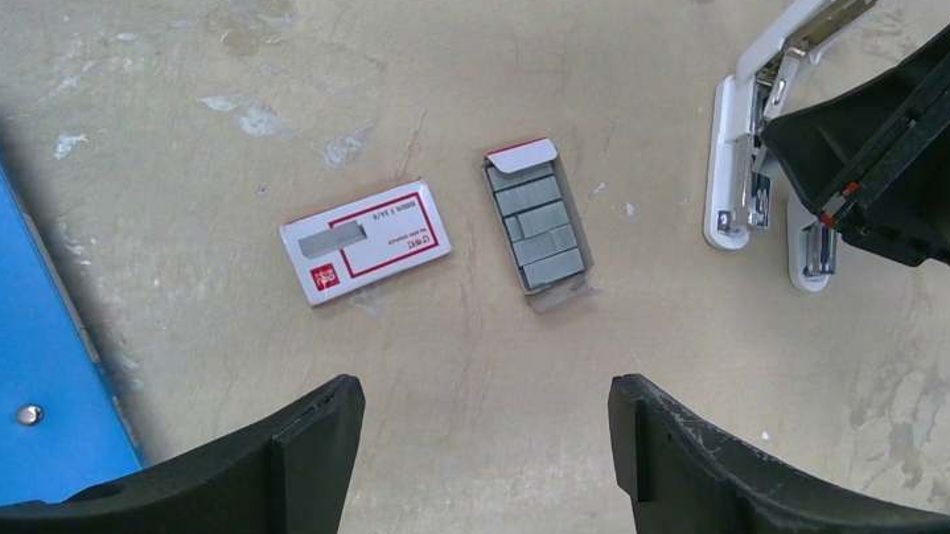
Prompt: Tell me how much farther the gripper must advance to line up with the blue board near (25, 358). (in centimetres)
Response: about 3.8 centimetres

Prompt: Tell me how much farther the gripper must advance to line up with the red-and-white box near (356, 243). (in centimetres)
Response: about 10.4 centimetres

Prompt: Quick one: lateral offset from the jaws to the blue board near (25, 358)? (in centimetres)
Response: left: 17.3 centimetres

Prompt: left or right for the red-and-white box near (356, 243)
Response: left

